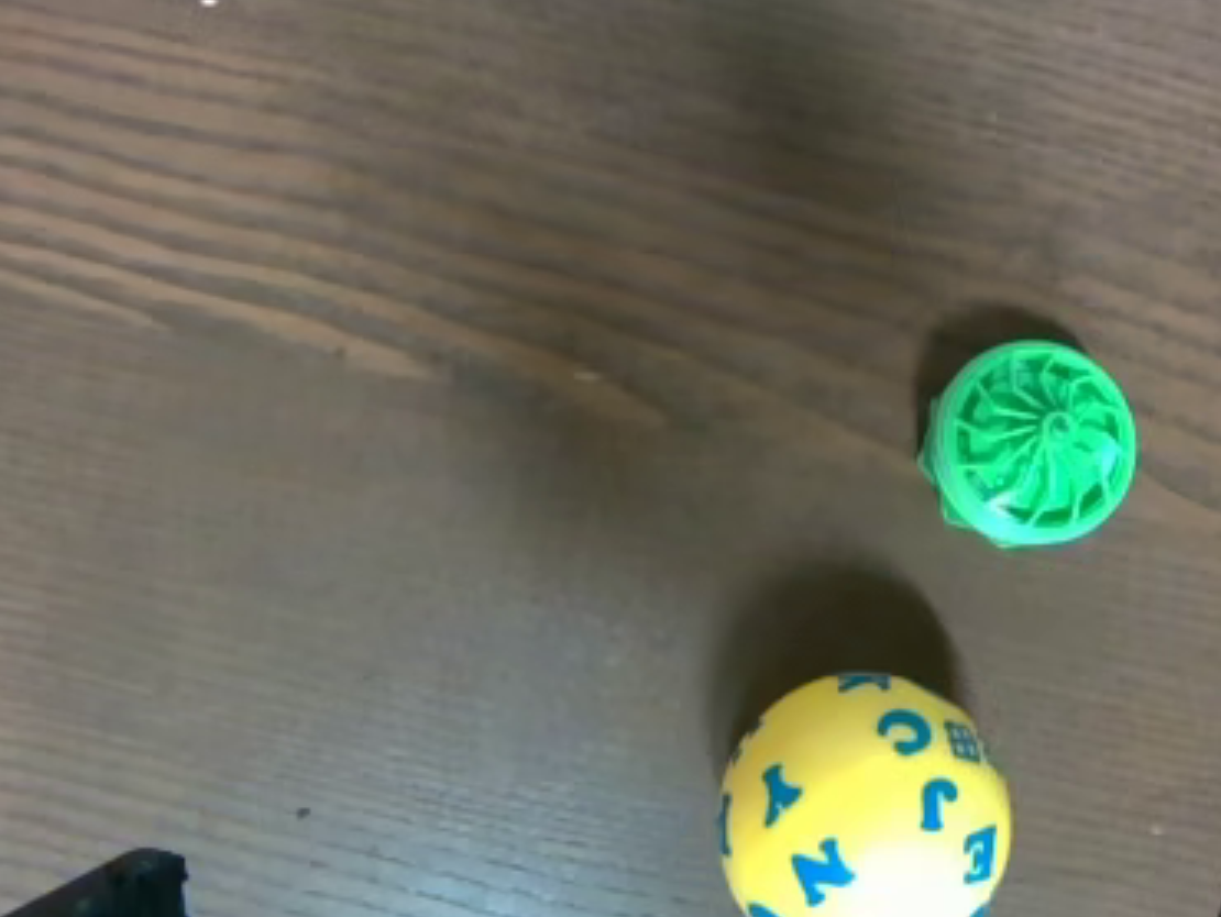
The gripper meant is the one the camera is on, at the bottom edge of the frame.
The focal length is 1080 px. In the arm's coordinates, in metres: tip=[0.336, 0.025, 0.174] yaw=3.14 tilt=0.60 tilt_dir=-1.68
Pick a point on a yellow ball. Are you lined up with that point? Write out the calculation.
Yellow ball: pixel (866, 796)
Spot straight below the gripper: (629, 764)
Offset right in the picture ≈ 0.047 m
Offset up in the picture ≈ -0.002 m
Picture right, in the arm's axes = (cos(yaw), sin(yaw)) = (cos(3.14), sin(3.14)) = (-1.000, 0.002)
Picture up, in the arm's axes = (-sin(yaw), cos(yaw)) = (-0.002, -1.000)
Move = offset right × picture right + offset up × picture up = 0.047 × (-1.000, 0.002) + (-0.002) × (-0.002, -1.000) = (-0.047, 0.002) m
Goal = tip + move = (0.336, 0.025) + (-0.047, 0.002) = (0.289, 0.027) m
Length of the move = √((-0.047)² + 0.002²) = 0.047 m
Lined up (within 0.02 m)? 0.047 ≥ 0.02, so no
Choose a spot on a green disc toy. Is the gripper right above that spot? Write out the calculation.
Green disc toy: pixel (1027, 450)
Spot straight below the gripper: (629, 764)
Offset right in the picture ≈ 0.096 m
Offset up in the picture ≈ 0.078 m
Picture right, in the arm's axes = (cos(yaw), sin(yaw)) = (cos(3.14), sin(3.14)) = (-1.000, 0.002)
Picture up, in the arm's axes = (-sin(yaw), cos(yaw)) = (-0.002, -1.000)
Move = offset right × picture right + offset up × picture up = 0.096 × (-1.000, 0.002) + 0.078 × (-0.002, -1.000) = (-0.096, -0.078) m
Goal = tip + move = (0.336, 0.025) + (-0.096, -0.078) = (0.240, -0.053) m
Length of the move = √((-0.096)² + (-0.078)²) = 0.124 m
Lined up (within 0.02 m)? 0.124 ≥ 0.02, so no
